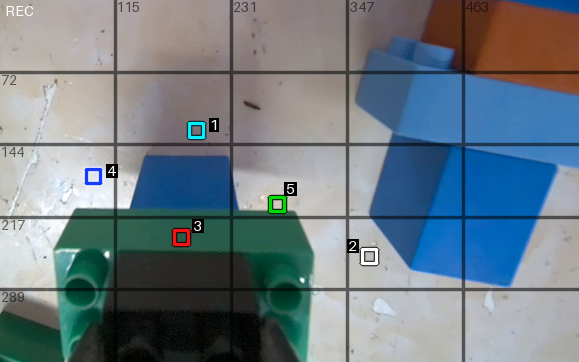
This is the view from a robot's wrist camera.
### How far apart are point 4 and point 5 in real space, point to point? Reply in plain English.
Between point 4 and point 5, the distance is 7.1 cm.

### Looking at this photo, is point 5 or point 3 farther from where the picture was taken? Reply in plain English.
Between point 5 and point 3, the one lying at greater depth is point 5.

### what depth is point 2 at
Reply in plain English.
The distance from the camera to point 2 is 18.5 cm.

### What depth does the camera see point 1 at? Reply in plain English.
Point 1 is at a depth of 15.0 cm.

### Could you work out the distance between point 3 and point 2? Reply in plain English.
The straight-line distance between point 3 and point 2 is 9.7 cm.

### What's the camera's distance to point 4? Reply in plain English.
As far as I can tell, point 4 is 14.8 cm from the camera.

